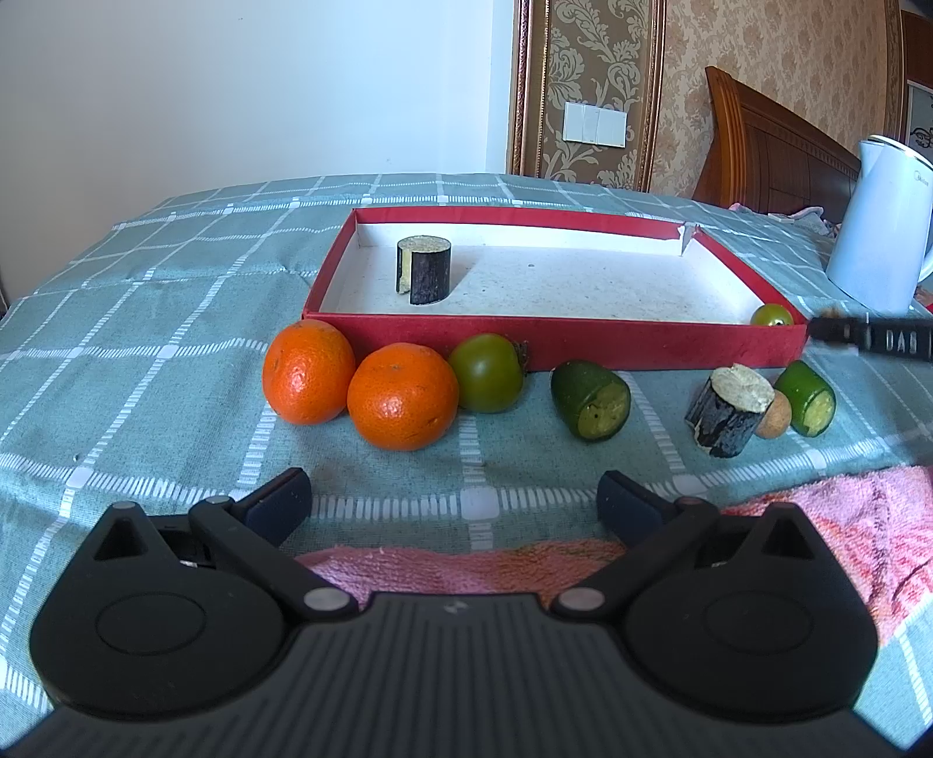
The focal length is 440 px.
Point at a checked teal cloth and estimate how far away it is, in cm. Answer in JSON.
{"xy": [146, 327], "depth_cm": 24.4}
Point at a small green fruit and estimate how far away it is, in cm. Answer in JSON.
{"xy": [771, 315], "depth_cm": 22.9}
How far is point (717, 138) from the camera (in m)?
0.914
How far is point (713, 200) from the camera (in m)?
0.987
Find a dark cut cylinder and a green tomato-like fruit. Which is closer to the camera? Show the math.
Dark cut cylinder: pixel (424, 270), depth: about 25.9 cm
Green tomato-like fruit: pixel (487, 374), depth: about 17.8 cm
Compare the depths: 17.8 < 25.9
Answer: green tomato-like fruit
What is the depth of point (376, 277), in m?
0.300
